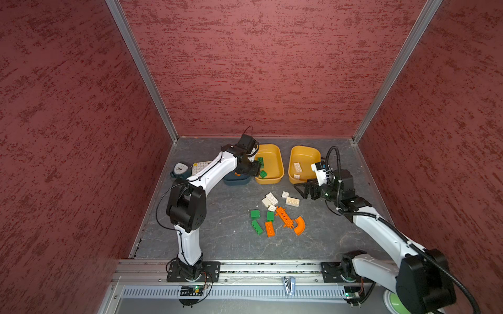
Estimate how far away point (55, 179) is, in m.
0.528
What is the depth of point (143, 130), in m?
0.942
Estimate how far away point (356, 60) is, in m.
0.900
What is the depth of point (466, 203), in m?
0.617
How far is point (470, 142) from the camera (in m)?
0.606
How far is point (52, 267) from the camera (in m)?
0.517
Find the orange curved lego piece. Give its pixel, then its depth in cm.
(299, 230), 85.7 cm
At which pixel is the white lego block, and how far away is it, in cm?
(267, 202), 94.0 cm
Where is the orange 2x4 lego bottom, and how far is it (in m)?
(269, 230), 0.856 m
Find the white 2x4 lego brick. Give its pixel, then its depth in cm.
(270, 196), 95.9 cm
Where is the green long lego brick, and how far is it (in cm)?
(257, 227), 84.9 cm
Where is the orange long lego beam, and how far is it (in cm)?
(280, 212), 90.0 cm
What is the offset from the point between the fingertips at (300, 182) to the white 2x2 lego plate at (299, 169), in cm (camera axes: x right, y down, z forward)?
4.2, -4.4, 23.0
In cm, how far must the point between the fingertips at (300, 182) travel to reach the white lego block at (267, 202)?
21.1
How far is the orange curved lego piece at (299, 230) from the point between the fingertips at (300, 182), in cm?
21.8
